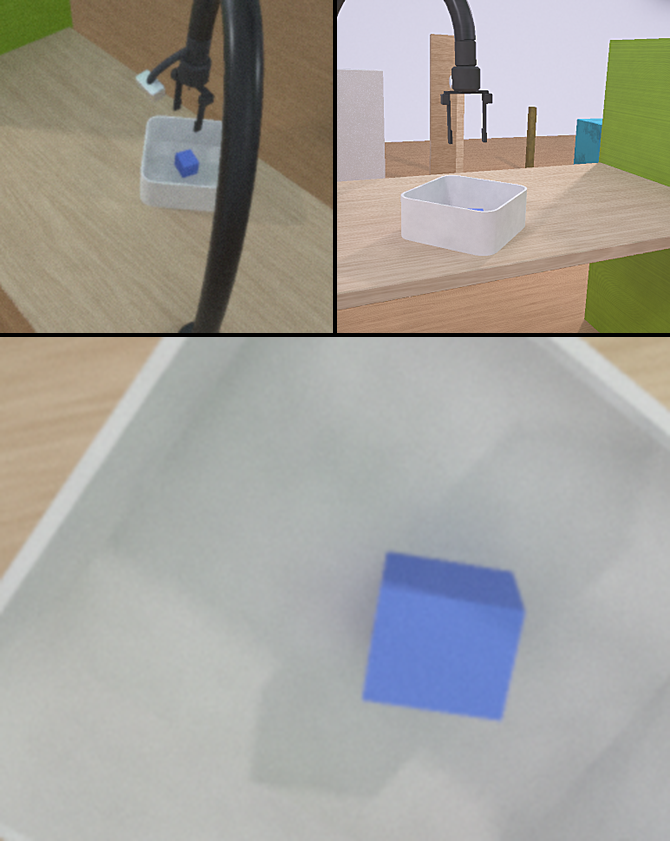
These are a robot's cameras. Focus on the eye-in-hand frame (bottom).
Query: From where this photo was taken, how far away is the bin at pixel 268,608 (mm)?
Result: 311 millimeters
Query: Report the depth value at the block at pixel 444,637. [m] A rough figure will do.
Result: 0.26 meters
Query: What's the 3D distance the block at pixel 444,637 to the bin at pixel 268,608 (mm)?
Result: 76 millimeters
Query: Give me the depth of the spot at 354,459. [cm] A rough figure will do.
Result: 29 centimeters
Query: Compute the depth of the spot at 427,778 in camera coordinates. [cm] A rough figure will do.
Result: 33 centimeters
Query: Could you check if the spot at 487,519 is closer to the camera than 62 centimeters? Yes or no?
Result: yes
